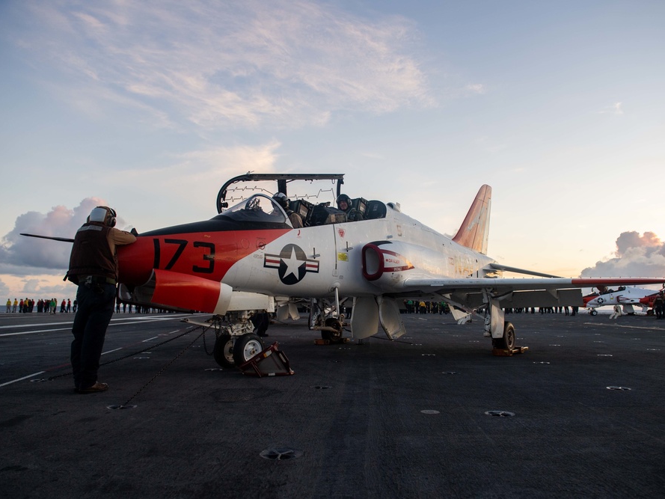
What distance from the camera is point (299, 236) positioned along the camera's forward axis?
836 centimetres

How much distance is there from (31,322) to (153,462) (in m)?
27.2

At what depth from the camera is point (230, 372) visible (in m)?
7.20

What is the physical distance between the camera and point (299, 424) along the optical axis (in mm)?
4015

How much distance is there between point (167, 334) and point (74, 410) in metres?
12.4

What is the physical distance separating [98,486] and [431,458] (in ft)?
6.85

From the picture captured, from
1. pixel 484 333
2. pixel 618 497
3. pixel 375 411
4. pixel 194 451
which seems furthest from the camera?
pixel 484 333

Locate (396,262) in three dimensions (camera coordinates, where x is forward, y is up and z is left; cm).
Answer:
(965, -30, -138)

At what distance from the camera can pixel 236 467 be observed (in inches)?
115

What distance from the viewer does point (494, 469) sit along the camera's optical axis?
9.34 feet

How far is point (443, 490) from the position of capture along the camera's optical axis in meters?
2.51

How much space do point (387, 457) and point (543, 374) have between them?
489 centimetres

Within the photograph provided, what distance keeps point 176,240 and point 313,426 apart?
369 centimetres

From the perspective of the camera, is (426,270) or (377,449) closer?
(377,449)

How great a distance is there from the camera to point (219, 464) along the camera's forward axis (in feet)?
9.76

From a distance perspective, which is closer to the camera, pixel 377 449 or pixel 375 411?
pixel 377 449

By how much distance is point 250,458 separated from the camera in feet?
10.2

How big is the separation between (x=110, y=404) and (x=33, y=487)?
234 centimetres

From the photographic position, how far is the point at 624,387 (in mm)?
5682

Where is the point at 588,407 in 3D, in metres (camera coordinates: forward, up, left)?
(4.60, -1.65, -2.68)

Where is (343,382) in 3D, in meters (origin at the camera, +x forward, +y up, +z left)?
(6.32, -1.88, -0.16)

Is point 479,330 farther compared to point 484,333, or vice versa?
point 479,330

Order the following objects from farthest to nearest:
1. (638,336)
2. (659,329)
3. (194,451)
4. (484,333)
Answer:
(659,329), (638,336), (484,333), (194,451)
